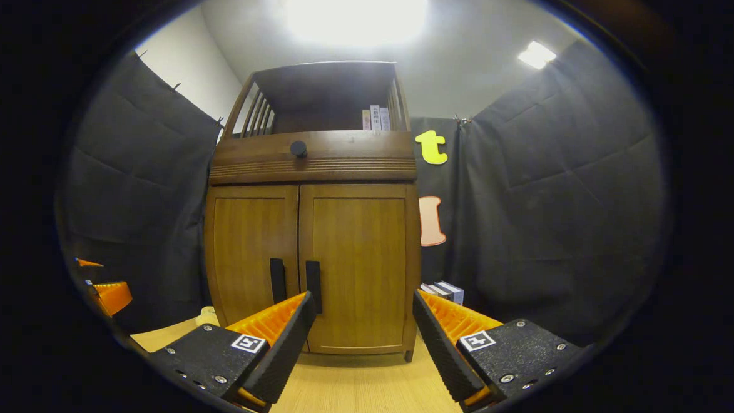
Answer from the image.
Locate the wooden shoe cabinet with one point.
(312, 262)

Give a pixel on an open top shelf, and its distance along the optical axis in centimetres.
(376, 118), 70.6 centimeters

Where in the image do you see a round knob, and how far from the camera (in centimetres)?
(298, 148), 41.9 centimeters

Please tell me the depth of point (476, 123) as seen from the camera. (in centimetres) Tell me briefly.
Depth: 97.5 centimeters.

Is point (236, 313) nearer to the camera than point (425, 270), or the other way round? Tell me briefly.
Point (236, 313) is in front.

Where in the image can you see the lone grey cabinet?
I can't see the lone grey cabinet here.

